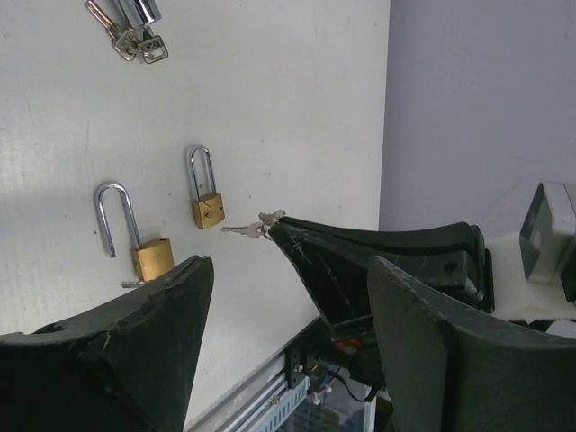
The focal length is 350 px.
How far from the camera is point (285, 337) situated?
19.04 inches

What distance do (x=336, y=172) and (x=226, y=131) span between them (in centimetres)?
25.2

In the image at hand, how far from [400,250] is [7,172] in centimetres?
23.1

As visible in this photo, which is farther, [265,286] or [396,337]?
[265,286]

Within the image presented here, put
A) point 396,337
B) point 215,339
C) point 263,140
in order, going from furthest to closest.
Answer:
1. point 263,140
2. point 215,339
3. point 396,337

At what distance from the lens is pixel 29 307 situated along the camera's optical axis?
0.702 ft

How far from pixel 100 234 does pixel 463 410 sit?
246mm

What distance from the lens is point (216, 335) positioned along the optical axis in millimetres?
362

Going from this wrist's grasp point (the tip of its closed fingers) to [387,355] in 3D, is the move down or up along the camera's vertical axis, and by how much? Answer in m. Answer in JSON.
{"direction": "down", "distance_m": 0.027}

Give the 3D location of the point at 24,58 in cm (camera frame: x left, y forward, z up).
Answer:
(14.9, 19.8, 9.1)

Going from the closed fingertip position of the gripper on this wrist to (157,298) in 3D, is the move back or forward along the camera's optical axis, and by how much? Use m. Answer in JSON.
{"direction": "back", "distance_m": 0.054}

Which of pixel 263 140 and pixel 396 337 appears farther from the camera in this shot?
pixel 263 140

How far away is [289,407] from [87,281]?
38.7 cm

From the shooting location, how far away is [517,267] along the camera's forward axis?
190 millimetres

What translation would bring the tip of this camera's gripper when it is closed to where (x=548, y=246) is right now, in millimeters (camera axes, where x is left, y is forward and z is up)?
(-122, 15, 6)

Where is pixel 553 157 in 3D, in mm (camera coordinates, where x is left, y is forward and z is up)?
(-469, 616, 110)

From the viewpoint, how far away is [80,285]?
239 mm

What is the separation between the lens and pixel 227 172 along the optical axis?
348mm

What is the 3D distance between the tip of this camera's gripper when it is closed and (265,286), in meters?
0.287

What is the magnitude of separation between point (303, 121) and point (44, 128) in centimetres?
30.6

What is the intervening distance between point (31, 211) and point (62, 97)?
0.238 feet

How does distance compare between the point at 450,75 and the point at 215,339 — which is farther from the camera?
the point at 450,75

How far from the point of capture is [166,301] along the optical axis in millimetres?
96

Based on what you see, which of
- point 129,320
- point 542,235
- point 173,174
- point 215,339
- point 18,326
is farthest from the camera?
point 215,339

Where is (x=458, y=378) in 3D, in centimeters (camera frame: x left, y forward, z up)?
(-3.2, 6.6, -3.0)

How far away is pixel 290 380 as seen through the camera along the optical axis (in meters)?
0.503

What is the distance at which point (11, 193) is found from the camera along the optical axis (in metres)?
0.200
